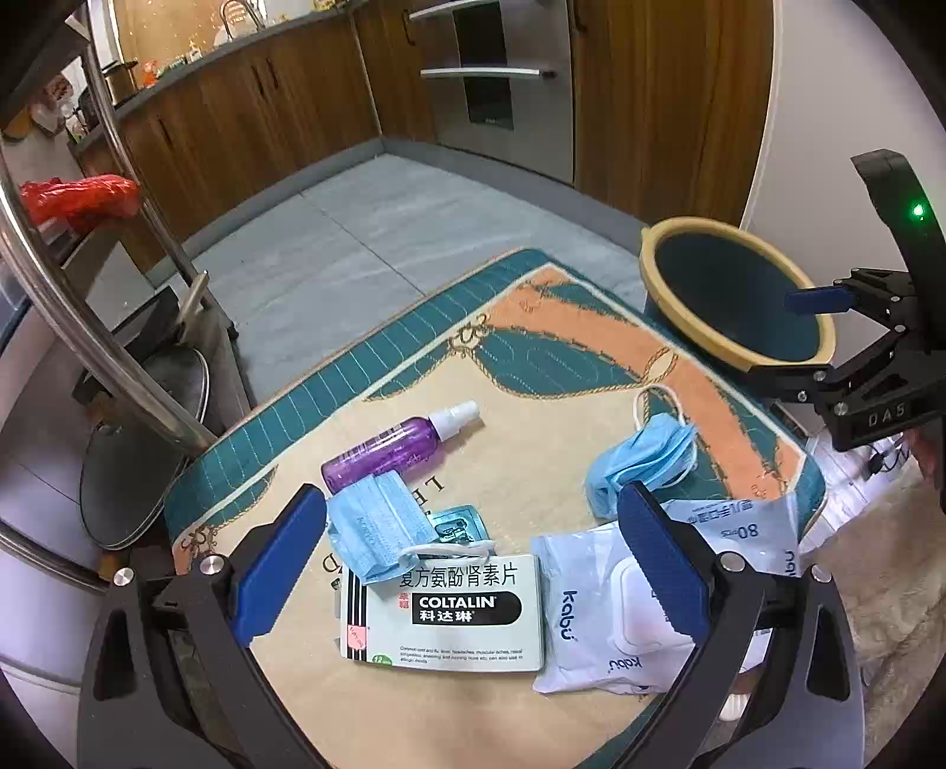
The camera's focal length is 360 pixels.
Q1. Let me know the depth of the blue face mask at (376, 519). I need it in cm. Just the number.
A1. 21.3

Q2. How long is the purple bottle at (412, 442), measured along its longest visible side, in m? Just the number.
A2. 0.125

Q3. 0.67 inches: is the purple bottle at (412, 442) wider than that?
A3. Yes.

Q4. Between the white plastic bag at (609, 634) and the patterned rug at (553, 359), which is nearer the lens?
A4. white plastic bag

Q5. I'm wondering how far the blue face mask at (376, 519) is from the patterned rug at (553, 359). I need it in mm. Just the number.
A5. 196

